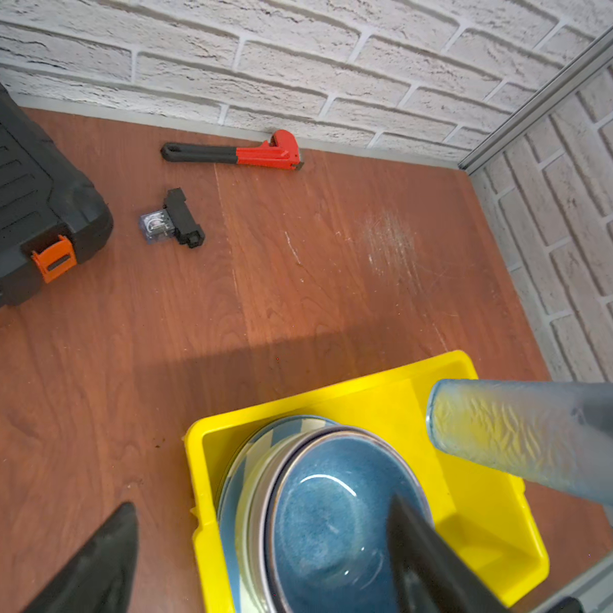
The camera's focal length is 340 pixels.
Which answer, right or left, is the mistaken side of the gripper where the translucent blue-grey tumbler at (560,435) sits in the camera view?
Left
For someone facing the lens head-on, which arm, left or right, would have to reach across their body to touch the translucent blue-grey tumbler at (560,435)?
Right
